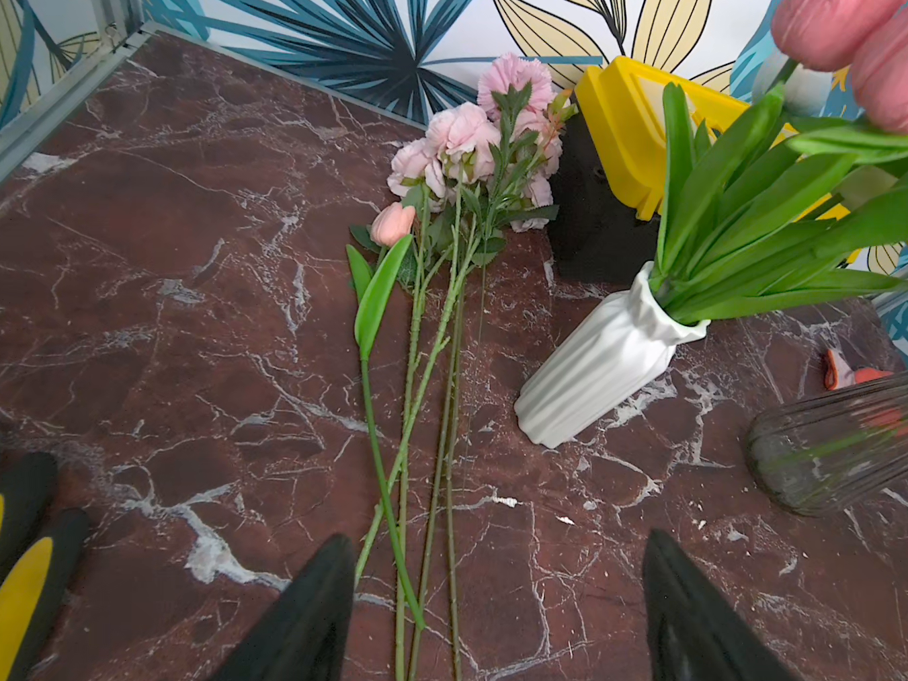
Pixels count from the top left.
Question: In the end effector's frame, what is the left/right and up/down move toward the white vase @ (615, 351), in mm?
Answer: 78 mm to the right / 77 mm down

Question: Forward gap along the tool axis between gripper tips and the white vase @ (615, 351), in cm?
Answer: About 18 cm

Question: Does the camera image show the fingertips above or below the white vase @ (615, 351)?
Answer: Below

